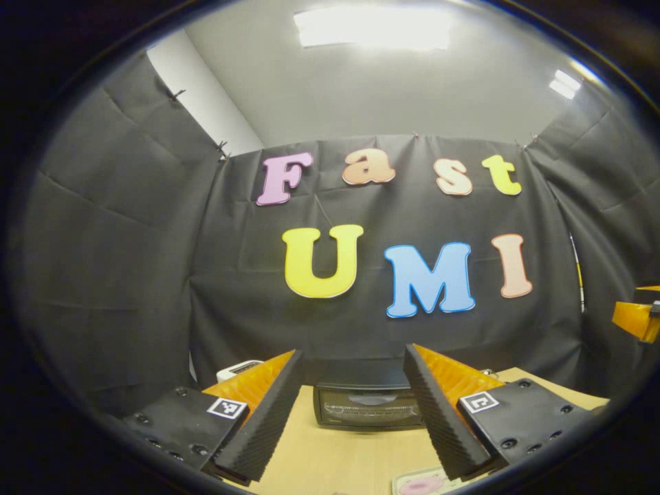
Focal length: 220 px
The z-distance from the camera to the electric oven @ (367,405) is 41.0 centimetres.
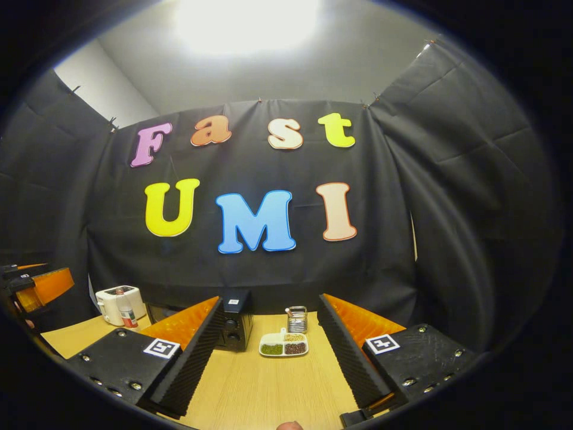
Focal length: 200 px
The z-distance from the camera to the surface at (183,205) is 83.2 centimetres.
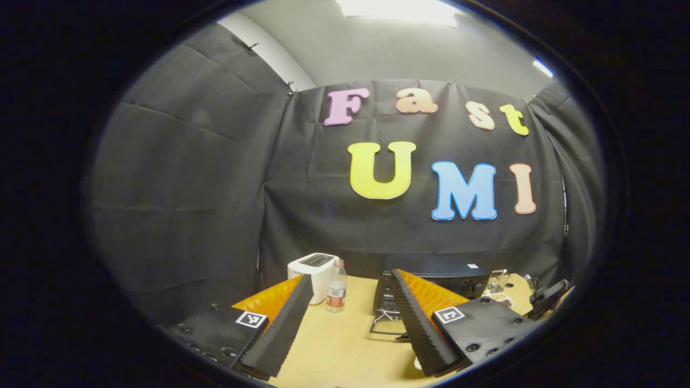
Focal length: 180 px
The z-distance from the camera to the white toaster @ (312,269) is 52.7 centimetres.
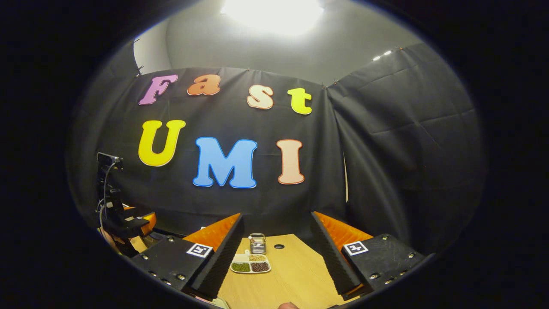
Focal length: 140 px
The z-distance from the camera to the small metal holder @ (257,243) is 51.7 centimetres.
